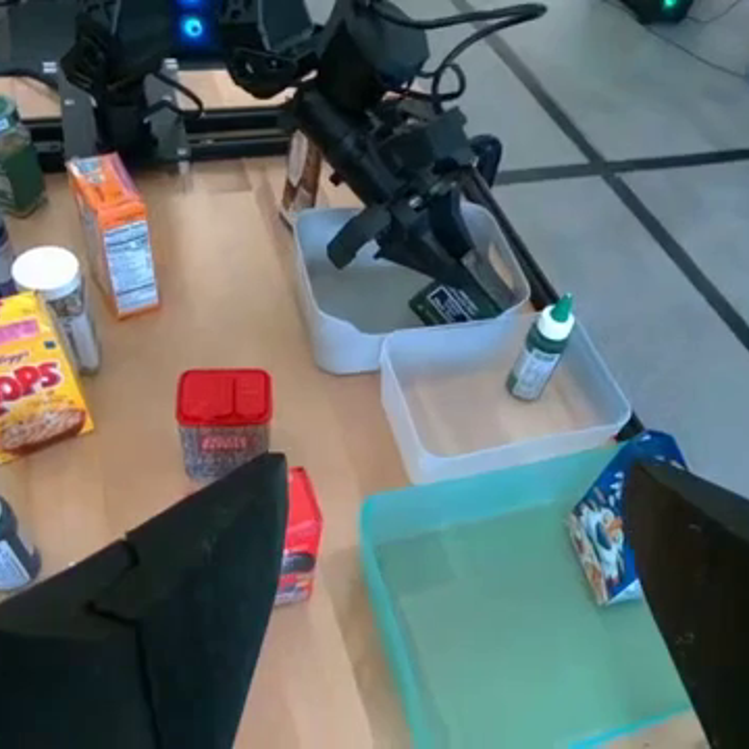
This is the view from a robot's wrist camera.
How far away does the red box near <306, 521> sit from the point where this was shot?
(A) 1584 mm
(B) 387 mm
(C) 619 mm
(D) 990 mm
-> (B) 387 mm
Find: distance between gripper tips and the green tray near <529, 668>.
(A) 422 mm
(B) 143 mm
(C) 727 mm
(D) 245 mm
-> (A) 422 mm
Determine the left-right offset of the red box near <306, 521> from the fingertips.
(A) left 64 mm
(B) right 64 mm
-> (A) left 64 mm
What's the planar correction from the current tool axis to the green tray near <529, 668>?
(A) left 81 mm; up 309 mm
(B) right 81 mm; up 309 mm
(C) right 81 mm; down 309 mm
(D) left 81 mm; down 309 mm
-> (C) right 81 mm; down 309 mm
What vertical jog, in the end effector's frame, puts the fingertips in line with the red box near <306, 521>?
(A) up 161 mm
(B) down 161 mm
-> (B) down 161 mm
